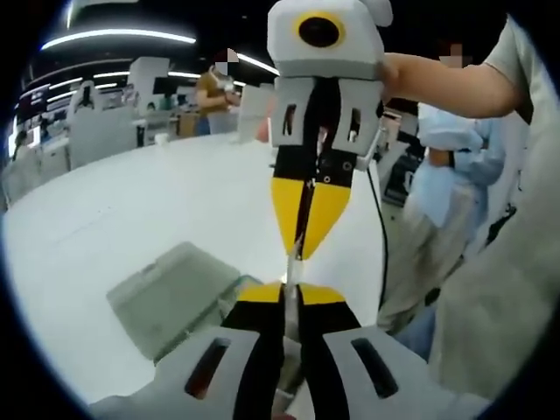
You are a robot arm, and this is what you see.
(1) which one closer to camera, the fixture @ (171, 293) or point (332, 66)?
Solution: point (332, 66)
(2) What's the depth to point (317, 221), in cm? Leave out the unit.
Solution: 10.4
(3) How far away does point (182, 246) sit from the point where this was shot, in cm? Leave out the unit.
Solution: 25.1
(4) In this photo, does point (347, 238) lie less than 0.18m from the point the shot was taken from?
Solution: no
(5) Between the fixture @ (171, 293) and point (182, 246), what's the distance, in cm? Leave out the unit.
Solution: 8.5
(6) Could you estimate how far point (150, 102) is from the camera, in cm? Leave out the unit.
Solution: 259.7
